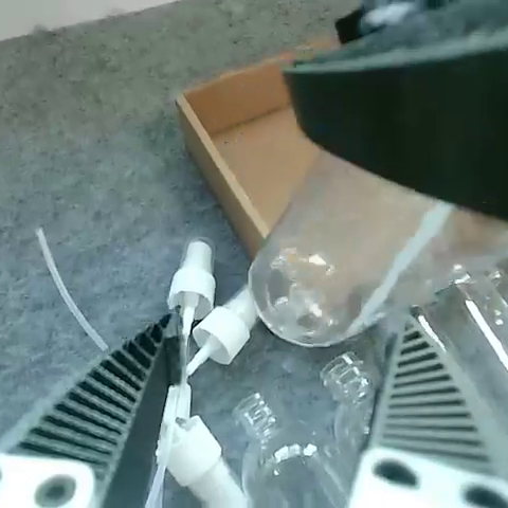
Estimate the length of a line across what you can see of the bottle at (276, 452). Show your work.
Physical span ≈ 3.5 cm
Endpoints: (243, 457), (324, 447)
Apparent span = √((324 − 243)² + (457 − 447)²) = 82 px
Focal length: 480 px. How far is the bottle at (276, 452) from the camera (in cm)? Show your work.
Depth = focal length × physical span / apparent span = 480 × 3.5 / 82 = 20.5 cm
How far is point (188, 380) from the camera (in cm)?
22.9
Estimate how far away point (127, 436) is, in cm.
8.9
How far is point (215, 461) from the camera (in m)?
0.197
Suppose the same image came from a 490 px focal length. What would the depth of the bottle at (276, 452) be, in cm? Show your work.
Depth = focal length × physical span / apparent span = 490 × 3.5 / 82 = 20.9 cm
